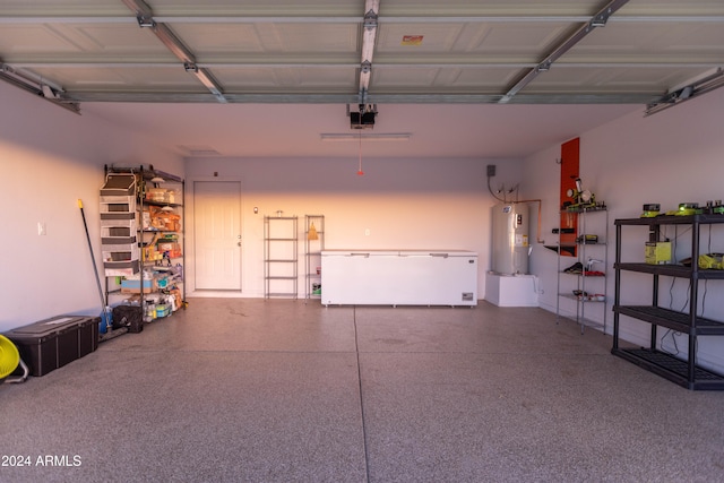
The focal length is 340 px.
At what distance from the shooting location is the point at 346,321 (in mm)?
4727

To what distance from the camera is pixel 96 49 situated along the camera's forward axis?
2.57 metres

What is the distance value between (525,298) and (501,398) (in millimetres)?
3560

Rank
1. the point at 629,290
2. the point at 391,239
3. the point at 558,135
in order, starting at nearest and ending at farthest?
the point at 629,290 < the point at 558,135 < the point at 391,239

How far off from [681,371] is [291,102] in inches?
170

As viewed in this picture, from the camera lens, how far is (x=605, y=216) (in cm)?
425

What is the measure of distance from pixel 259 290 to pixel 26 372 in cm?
363

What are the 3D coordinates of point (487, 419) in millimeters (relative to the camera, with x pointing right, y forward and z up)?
(848, 2291, -1204)

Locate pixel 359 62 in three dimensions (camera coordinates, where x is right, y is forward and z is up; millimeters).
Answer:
(-23, 2727, 1442)

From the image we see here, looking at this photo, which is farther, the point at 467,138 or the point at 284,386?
the point at 467,138

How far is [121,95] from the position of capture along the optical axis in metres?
3.34

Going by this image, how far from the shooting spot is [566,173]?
4.99m

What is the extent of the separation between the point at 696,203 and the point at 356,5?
3.42 m

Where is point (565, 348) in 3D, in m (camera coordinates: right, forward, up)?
(2.21, 3.68, -1.17)

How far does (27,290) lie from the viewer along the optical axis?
10.7ft

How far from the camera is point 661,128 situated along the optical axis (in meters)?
3.51

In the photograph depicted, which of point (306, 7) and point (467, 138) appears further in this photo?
point (467, 138)

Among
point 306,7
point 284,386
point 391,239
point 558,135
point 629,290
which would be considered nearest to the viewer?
point 306,7

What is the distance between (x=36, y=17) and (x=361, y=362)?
3.49 m

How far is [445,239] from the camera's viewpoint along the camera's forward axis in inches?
247

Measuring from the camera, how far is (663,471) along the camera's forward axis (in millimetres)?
1813

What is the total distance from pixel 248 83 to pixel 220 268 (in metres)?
4.09
